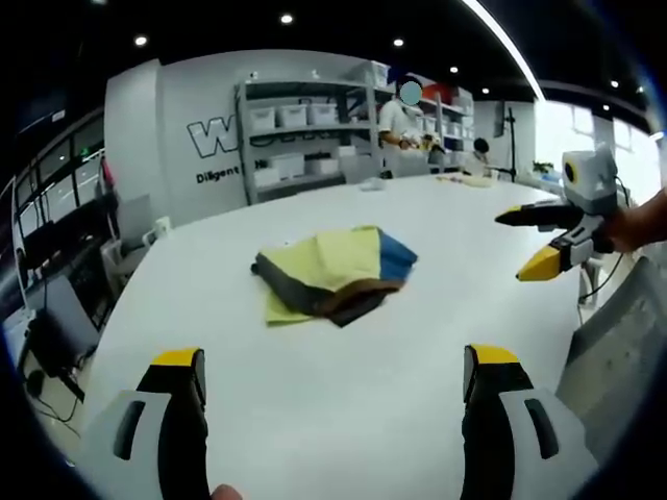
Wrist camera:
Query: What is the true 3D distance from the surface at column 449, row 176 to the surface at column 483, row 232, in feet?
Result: 4
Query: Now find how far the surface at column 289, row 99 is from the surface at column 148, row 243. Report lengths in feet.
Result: 8
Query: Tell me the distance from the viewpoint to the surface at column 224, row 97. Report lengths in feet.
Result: 6
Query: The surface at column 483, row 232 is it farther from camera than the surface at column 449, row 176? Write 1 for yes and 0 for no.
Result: 0
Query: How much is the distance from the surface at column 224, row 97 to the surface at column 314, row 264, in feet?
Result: 9
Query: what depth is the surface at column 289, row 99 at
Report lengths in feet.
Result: 8
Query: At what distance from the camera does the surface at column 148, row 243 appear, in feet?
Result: 4
